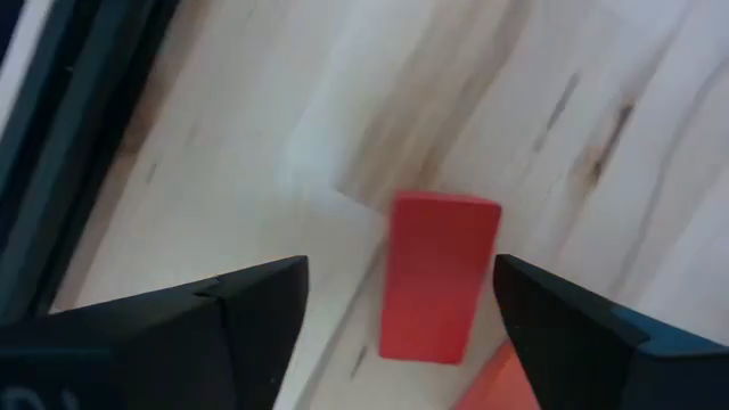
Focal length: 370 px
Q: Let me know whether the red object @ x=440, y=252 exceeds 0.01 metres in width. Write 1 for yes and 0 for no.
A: 1
